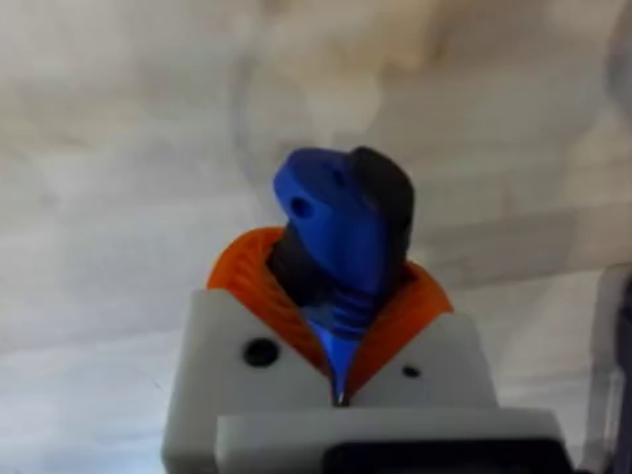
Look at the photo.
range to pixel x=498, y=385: 0.36m
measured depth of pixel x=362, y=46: 0.28m
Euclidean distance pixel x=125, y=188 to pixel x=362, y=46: 0.18m
